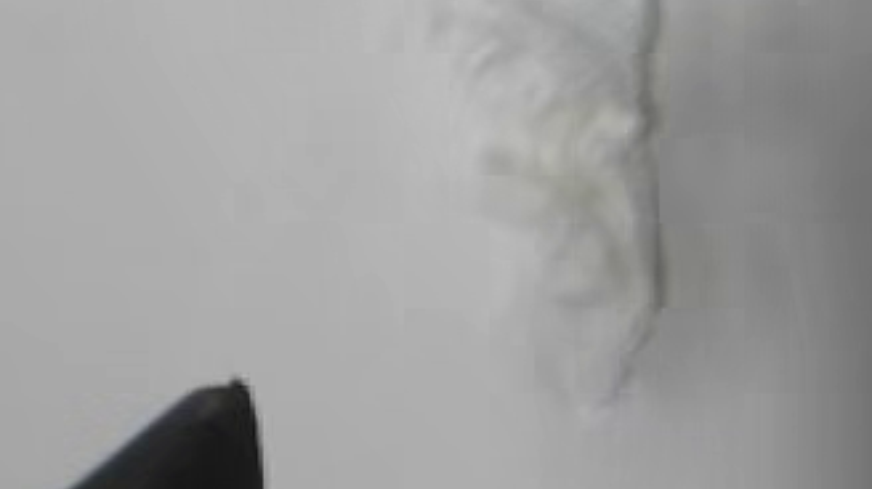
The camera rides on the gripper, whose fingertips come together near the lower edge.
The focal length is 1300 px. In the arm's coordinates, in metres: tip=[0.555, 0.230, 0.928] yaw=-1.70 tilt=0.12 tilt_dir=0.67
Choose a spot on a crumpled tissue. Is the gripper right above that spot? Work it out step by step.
Crumpled tissue: at (562, 163)
Going straight down, the gripper lands at: (654, 101)
Offset right in the image ~ -0.018 m
Offset up in the image ~ -0.013 m
Image right, in the arm's axes = (cos(yaw), sin(yaw)) = (cos(-1.70), sin(-1.70)) = (-0.129, -0.992)
Image up, in the arm's axes = (-sin(yaw), cos(yaw)) = (0.992, -0.129)
Move = offset right * image right + offset up * image up = -0.018 * (-0.129, -0.992) + (-0.013) * (0.992, -0.129) = (-0.011, 0.020) m
Target = tip + move = (0.555, 0.230) + (-0.011, 0.020) = (0.544, 0.250) m
Length of the move = sqrt((-0.011)**2 + 0.020**2) = 0.023 m
Lined up (within 0.02 m)? 0.023 >= 0.02, so no
